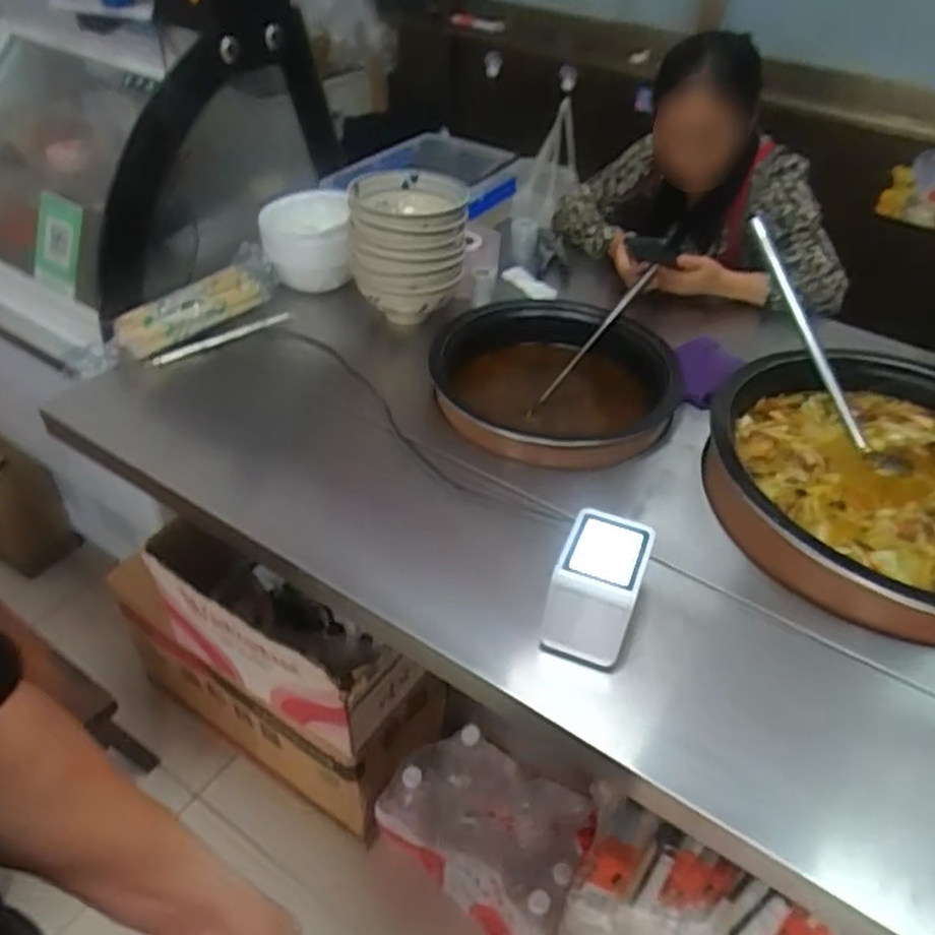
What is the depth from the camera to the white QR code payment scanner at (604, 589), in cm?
84.4
